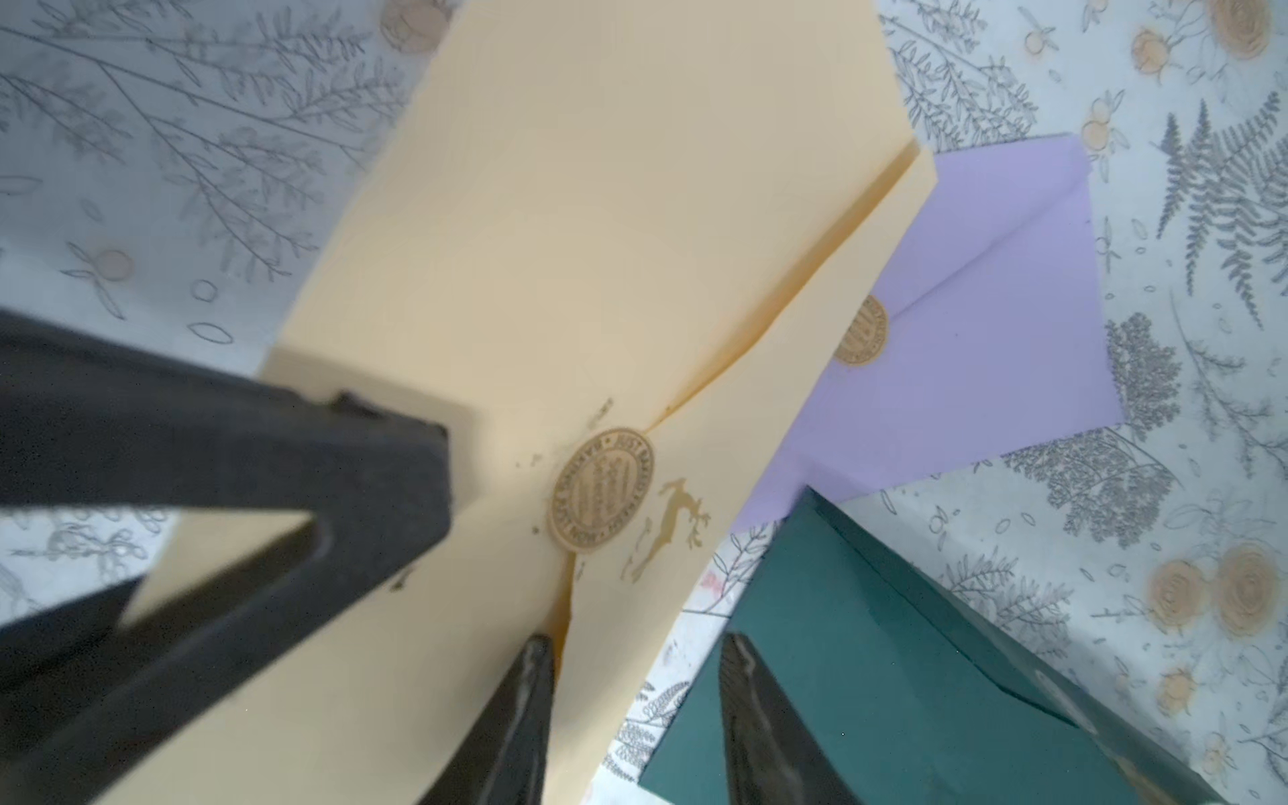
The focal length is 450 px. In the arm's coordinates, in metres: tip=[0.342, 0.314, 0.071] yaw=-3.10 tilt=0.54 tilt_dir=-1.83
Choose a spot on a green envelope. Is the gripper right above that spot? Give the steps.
Green envelope: at (936, 714)
Going straight down, the gripper lands at: (612, 576)
Error right in the picture ≈ 0.124 m
Error up in the picture ≈ -0.053 m
Picture right, in the arm's axes = (cos(yaw), sin(yaw)) = (cos(-3.10), sin(-3.10)) = (-0.999, -0.042)
Picture up, in the arm's axes = (-sin(yaw), cos(yaw)) = (0.042, -0.999)
Move = error right × picture right + error up × picture up = 0.124 × (-0.999, -0.042) + (-0.053) × (0.042, -0.999) = (-0.126, 0.048) m
New position = tip + move = (0.342, 0.314) + (-0.126, 0.048) = (0.216, 0.362) m
Length of the move = √((-0.126)² + 0.048²) = 0.135 m
Lined up (within 0.02 m)? 0.135 ≥ 0.02, so no
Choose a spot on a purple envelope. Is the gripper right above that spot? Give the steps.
Purple envelope: at (990, 376)
Going straight down, the gripper lands at: (612, 576)
Error right in the picture ≈ 0.146 m
Error up in the picture ≈ 0.065 m
Picture right, in the arm's axes = (cos(yaw), sin(yaw)) = (cos(-3.10), sin(-3.10)) = (-0.999, -0.042)
Picture up, in the arm's axes = (-sin(yaw), cos(yaw)) = (0.042, -0.999)
Move = error right × picture right + error up × picture up = 0.146 × (-0.999, -0.042) + 0.065 × (0.042, -0.999) = (-0.143, -0.071) m
New position = tip + move = (0.342, 0.314) + (-0.143, -0.071) = (0.199, 0.243) m
Length of the move = √((-0.143)² + (-0.071)²) = 0.160 m
Lined up (within 0.02 m)? 0.160 ≥ 0.02, so no
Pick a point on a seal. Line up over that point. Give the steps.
Seal: at (606, 476)
Going straight down, the gripper lands at: (612, 576)
Error right in the picture ≈ -0.008 m
Error up in the picture ≈ 0.037 m
Picture right, in the arm's axes = (cos(yaw), sin(yaw)) = (cos(-3.10), sin(-3.10)) = (-0.999, -0.042)
Picture up, in the arm's axes = (-sin(yaw), cos(yaw)) = (0.042, -0.999)
Move = error right × picture right + error up × picture up = -0.008 × (-0.999, -0.042) + 0.037 × (0.042, -0.999) = (0.010, -0.037) m
New position = tip + move = (0.342, 0.314) + (0.010, -0.037) = (0.352, 0.277) m
Length of the move = √(0.010² + (-0.037)²) = 0.038 m
Lined up already (within 0.02 m)? 0.038 ≥ 0.02, so no
